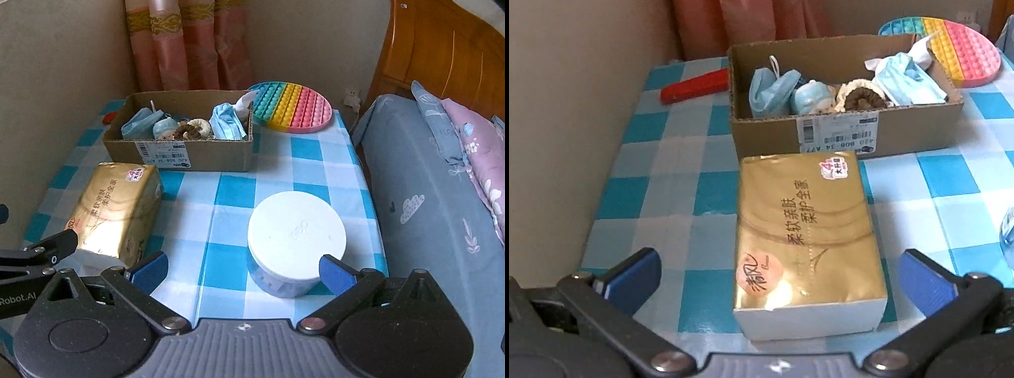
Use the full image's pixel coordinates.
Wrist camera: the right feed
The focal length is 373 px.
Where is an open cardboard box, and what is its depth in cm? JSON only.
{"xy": [909, 134], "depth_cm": 34.8}
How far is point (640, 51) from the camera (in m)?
0.49
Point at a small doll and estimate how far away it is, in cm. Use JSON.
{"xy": [811, 94], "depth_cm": 37.3}
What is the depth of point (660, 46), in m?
0.58
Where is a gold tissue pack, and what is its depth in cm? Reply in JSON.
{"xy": [809, 228], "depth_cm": 24.5}
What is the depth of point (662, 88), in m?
0.48
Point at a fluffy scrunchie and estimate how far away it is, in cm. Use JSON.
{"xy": [861, 99], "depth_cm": 37.9}
